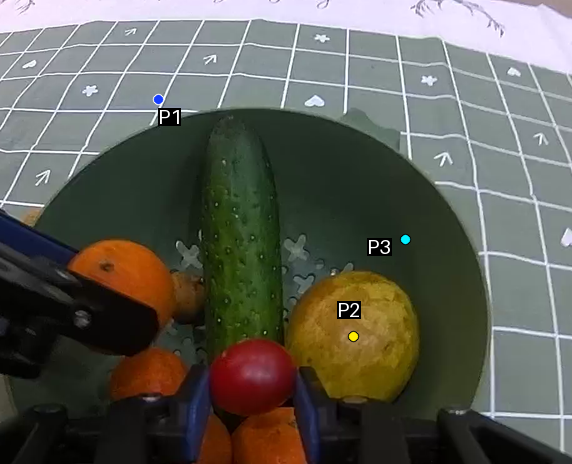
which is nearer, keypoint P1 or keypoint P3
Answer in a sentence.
Weighing keypoint P1 against keypoint P3 for camera distance, the nearer is keypoint P3.

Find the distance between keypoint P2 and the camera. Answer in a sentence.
Along the camera's viewing axis, keypoint P2 is 18.3 centimetres out.

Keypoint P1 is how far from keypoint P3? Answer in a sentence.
Keypoint P3 and keypoint P1 sit about 23.9 centimetres from each other.

